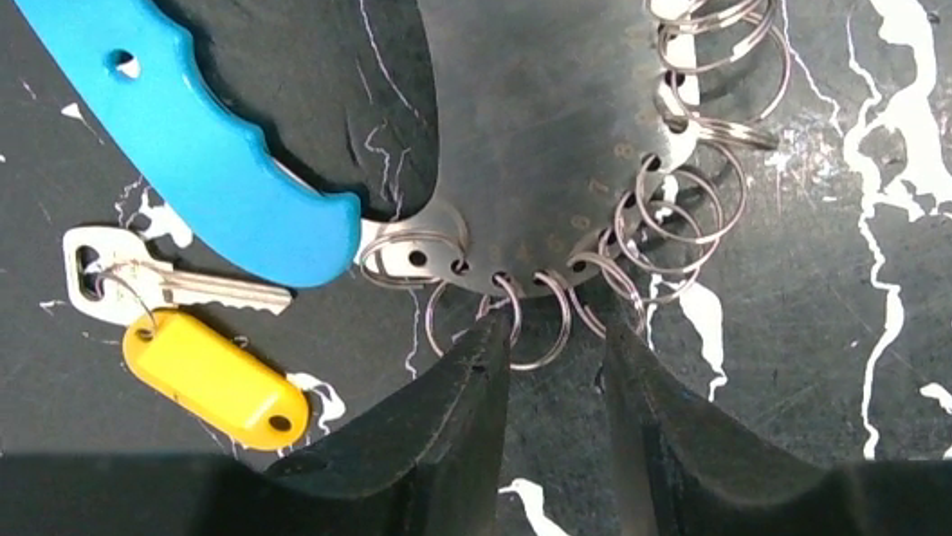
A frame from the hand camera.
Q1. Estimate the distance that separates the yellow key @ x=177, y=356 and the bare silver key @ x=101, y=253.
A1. I'd say 0.03 m.

